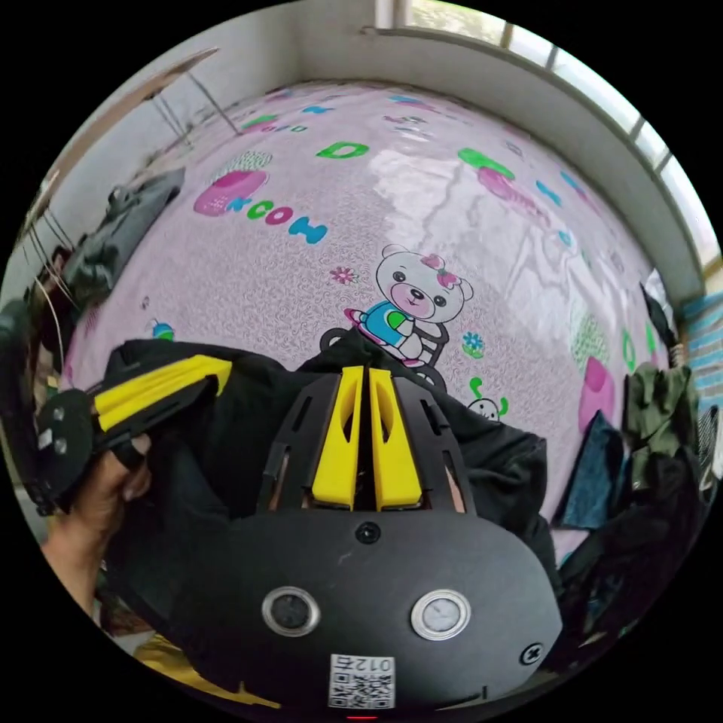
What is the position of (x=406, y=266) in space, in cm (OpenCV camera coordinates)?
(5.9, -12.8, 24.0)

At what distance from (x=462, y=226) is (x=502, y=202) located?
15.3 centimetres

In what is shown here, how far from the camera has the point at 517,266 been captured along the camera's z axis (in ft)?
0.786

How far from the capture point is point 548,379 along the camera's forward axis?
212 mm

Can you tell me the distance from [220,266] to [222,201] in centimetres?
19.8

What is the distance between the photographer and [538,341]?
22.0 centimetres

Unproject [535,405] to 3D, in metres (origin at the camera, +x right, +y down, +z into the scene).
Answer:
(0.221, 0.044, 0.207)

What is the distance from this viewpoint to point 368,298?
23.4 centimetres

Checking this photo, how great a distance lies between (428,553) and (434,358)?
0.661 feet

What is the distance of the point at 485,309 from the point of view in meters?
0.229

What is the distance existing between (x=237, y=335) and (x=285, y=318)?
0.213 feet

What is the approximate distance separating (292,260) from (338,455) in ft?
0.851

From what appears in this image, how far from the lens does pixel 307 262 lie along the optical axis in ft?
0.805

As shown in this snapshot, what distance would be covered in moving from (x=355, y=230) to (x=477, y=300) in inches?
7.34

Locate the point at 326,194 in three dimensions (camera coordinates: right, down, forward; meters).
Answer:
(-0.052, -0.283, 0.270)

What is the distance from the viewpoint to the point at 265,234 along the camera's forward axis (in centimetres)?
25.9

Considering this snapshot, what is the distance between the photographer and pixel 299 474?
62 millimetres

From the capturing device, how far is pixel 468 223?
254 millimetres
